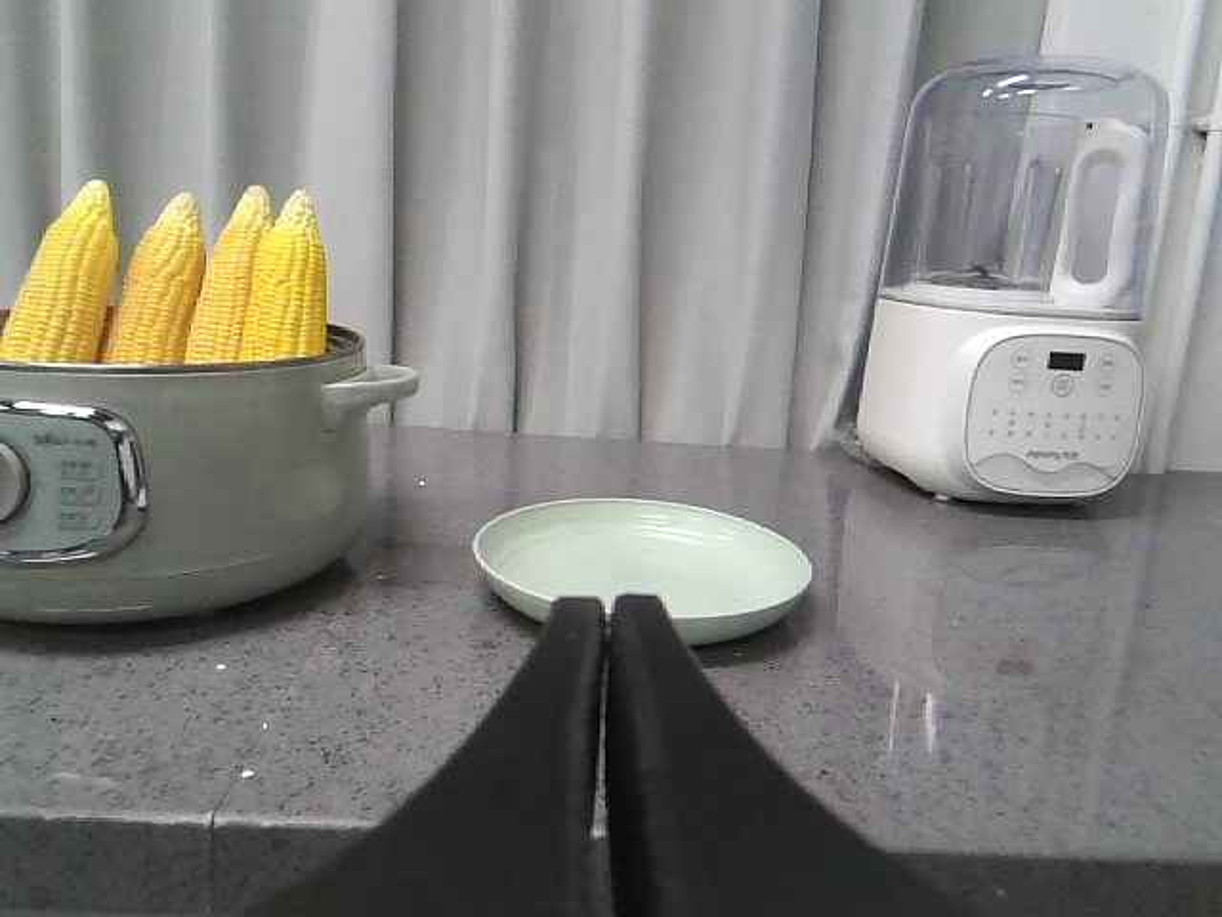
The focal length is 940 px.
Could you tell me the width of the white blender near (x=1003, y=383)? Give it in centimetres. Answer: roughly 22.7cm
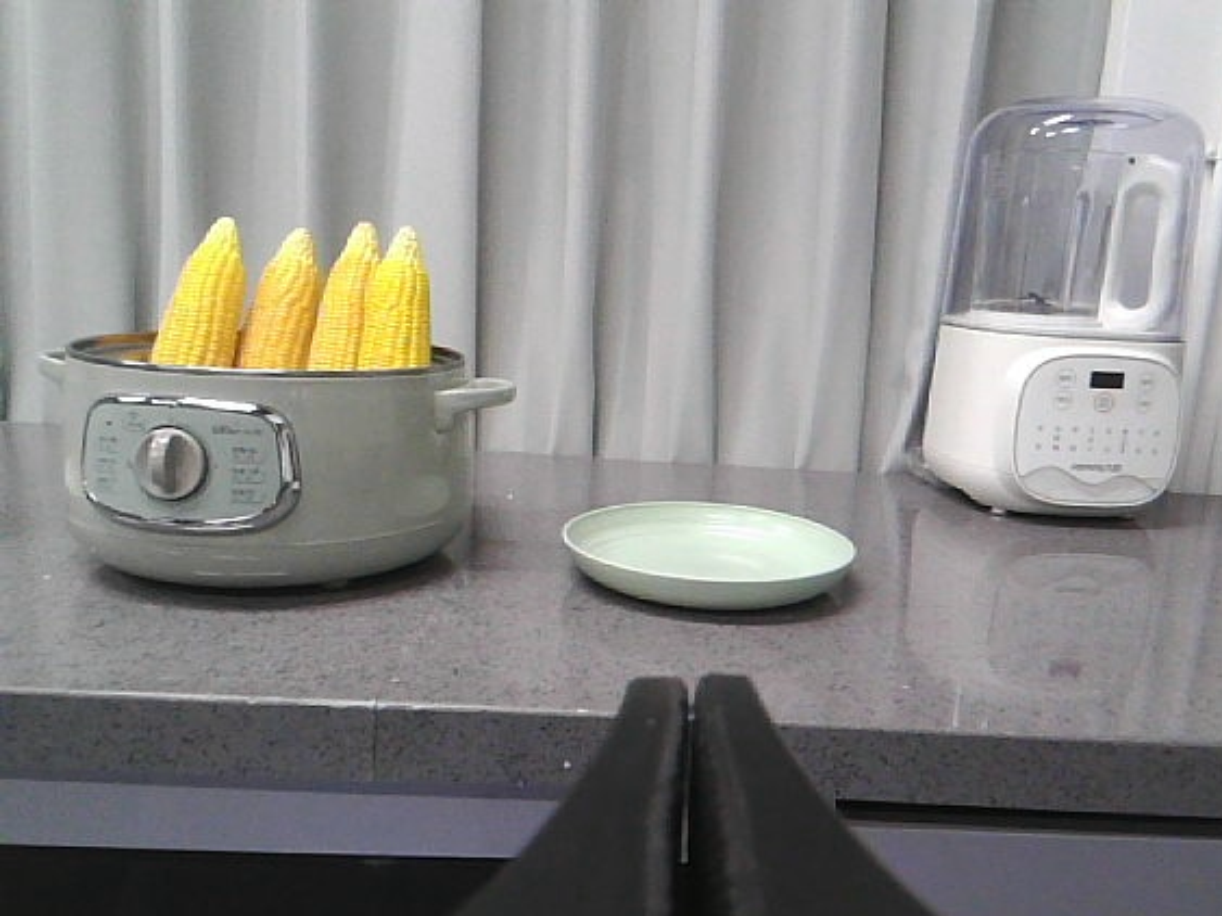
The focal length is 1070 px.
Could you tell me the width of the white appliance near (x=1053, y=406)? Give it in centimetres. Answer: roughly 22.8cm
